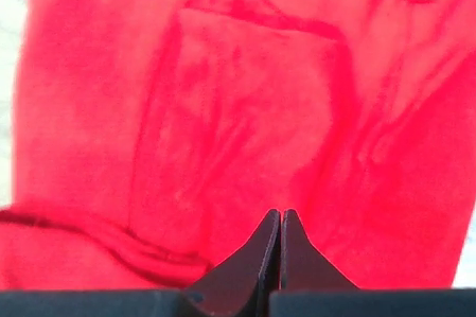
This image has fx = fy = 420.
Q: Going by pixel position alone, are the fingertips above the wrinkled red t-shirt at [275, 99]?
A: No.
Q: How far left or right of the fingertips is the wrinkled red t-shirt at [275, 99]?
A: For the fingers to line up with the wrinkled red t-shirt at [275, 99], the hand should shift 0.005 m left.
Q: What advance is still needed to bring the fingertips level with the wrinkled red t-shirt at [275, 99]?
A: The remaining forward travel before the fingers are even with the wrinkled red t-shirt at [275, 99] is 0.090 m.
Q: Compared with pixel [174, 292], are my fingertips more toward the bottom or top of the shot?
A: The fingertips are closer to the top edge than pixel [174, 292].
